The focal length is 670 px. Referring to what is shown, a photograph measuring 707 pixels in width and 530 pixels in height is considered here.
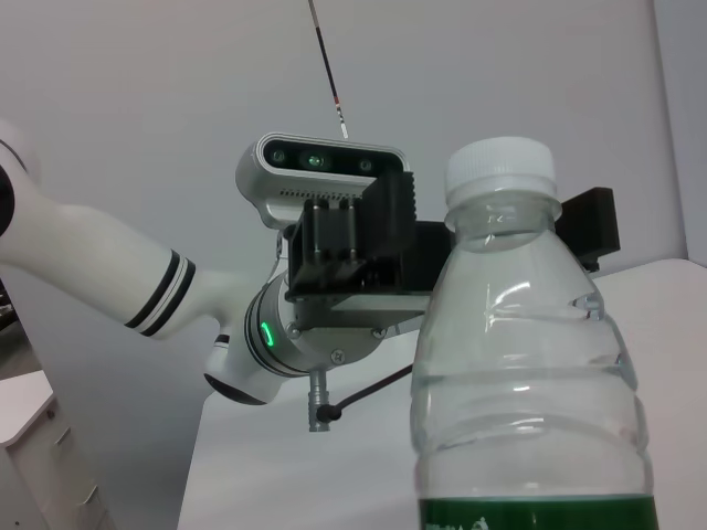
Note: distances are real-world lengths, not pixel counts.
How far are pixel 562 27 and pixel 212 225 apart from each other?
43.7 centimetres

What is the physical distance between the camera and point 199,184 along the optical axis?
731 millimetres

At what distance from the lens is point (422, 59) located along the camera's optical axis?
723 millimetres

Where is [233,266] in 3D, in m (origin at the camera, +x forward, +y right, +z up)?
(0.761, -0.145, 0.000)

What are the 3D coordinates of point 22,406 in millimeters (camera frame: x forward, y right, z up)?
(1512, -758, -314)

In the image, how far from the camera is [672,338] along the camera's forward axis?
64.1 cm

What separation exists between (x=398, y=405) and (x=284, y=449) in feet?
0.380

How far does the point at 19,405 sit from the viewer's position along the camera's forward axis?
152.7 cm

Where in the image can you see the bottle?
(518, 353)

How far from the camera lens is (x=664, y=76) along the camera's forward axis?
0.741m

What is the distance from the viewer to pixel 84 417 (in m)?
0.778

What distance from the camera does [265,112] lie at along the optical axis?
72.3 centimetres

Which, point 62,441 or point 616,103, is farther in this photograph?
point 62,441

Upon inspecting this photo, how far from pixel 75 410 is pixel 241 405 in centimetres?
20.1

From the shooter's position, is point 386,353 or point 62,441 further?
point 62,441

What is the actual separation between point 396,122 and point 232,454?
38.8 cm

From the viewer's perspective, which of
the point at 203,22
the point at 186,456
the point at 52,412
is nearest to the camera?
the point at 203,22

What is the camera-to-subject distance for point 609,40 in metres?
0.731
